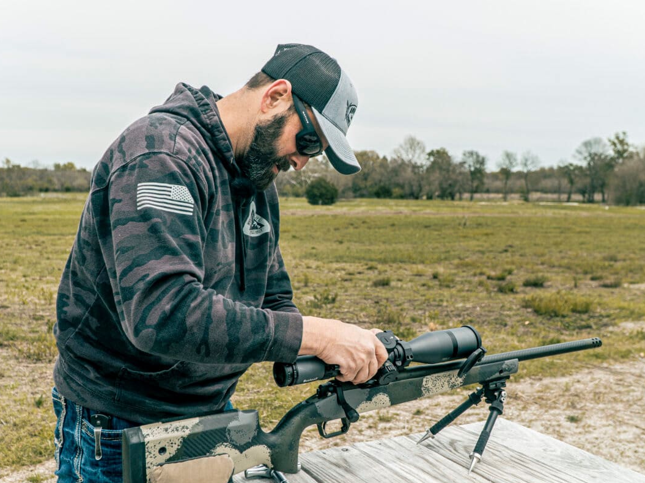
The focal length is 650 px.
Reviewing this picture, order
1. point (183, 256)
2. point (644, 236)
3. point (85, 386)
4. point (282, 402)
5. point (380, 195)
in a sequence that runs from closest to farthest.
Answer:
point (183, 256) → point (85, 386) → point (282, 402) → point (644, 236) → point (380, 195)

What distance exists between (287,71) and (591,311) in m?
11.7

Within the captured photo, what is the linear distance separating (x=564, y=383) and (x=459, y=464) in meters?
5.75

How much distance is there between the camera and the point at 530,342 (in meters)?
9.84

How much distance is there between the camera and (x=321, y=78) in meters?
2.40

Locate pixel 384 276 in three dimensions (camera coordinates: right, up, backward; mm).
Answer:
(1527, -877, -16172)

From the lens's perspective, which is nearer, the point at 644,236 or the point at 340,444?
the point at 340,444

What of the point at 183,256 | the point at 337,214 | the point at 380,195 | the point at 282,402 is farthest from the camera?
the point at 380,195

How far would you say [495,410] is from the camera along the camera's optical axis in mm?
3089

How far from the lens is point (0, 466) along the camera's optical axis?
17.1ft

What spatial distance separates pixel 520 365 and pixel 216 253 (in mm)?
7214

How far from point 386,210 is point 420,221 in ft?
41.6

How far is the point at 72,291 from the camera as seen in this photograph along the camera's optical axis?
7.34 ft

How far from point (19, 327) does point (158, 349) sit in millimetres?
9534

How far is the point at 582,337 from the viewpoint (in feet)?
33.2

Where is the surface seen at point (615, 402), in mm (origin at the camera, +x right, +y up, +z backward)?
(3303, -1813, -7348)

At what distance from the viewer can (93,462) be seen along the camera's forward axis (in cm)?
230

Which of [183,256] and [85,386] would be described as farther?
[85,386]

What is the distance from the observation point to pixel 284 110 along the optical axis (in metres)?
2.39

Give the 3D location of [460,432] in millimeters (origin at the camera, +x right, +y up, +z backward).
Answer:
(682, -945, -3224)

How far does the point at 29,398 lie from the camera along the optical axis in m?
6.93

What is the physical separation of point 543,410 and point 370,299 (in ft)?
20.8

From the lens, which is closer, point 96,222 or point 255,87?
point 96,222
